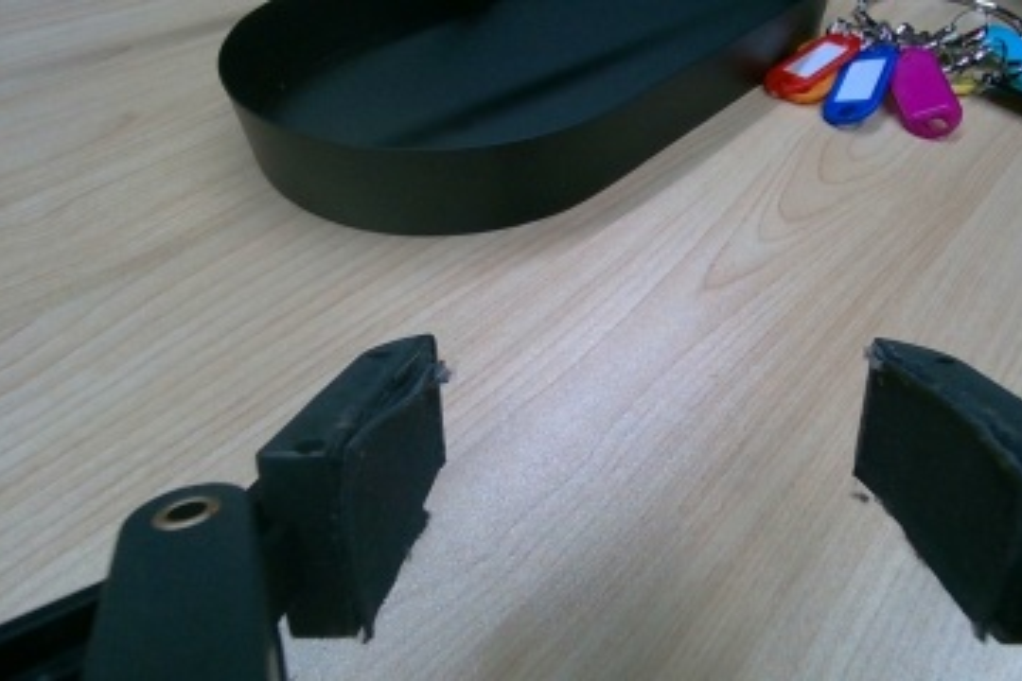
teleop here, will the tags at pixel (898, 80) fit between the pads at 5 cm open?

yes

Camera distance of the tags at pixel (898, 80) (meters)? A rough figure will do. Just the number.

0.26

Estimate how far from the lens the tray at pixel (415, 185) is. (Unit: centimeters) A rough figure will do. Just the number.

18

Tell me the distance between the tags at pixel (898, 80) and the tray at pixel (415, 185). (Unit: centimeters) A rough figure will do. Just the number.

21

